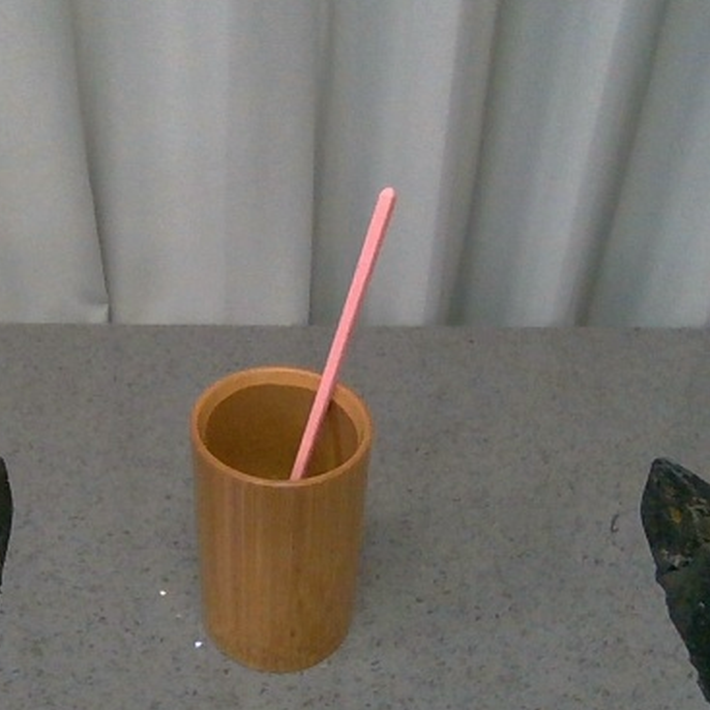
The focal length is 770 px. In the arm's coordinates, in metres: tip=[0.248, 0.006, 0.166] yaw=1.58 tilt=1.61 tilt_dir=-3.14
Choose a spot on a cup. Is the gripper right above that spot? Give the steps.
Cup: at (279, 538)
Spot straight below the gripper: below the image
Error right in the image ~ 0.002 m
Error up in the image ~ 0.168 m
Image right, in the arm's axes = (cos(yaw), sin(yaw)) = (cos(1.58), sin(1.58)) = (-0.009, 1.000)
Image up, in the arm's axes = (-sin(yaw), cos(yaw)) = (-1.000, -0.009)
Move = error right * image right + error up * image up = 0.002 * (-0.009, 1.000) + 0.168 * (-1.000, -0.009) = (-0.168, 0.000) m
Target = tip + move = (0.248, 0.006) + (-0.168, 0.000) = (0.080, 0.006) m
Distance to move = sqrt((-0.168)**2 + 0.000**2) = 0.168 m
Lined up (within 0.02 m)? 0.168 >= 0.02, so no
